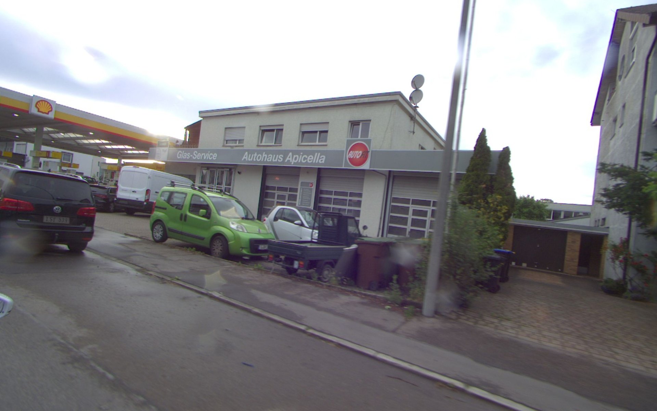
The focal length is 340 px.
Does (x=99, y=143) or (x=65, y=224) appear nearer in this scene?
(x=65, y=224)

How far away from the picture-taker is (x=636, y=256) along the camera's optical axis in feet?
38.8

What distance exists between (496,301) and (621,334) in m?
2.15

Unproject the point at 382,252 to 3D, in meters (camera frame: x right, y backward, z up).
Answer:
(1.12, -7.17, -0.78)

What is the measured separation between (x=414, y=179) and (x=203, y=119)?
16700mm

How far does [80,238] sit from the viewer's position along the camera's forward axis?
694cm

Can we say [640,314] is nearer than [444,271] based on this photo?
No

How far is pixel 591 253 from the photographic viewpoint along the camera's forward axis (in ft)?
61.0

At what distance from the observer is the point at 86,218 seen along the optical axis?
7.10 m

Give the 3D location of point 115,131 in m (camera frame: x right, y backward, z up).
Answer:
(-16.53, -26.00, 6.18)

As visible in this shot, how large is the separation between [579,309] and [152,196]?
717 inches

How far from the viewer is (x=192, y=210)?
9726 millimetres

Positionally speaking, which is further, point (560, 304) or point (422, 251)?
point (560, 304)

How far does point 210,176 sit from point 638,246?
76.1 ft

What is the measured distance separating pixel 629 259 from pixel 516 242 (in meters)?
6.32

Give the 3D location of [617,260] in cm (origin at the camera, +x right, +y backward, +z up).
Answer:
(1064, -1249, -164)

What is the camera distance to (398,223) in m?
18.3

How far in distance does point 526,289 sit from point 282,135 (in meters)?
18.5

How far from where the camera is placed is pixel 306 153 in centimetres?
1846

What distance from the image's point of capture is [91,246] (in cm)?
737

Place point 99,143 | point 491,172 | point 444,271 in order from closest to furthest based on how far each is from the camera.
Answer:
point 444,271
point 491,172
point 99,143

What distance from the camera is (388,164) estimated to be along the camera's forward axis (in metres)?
16.0

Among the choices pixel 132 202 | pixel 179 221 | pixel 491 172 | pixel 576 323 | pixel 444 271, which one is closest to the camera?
pixel 444 271
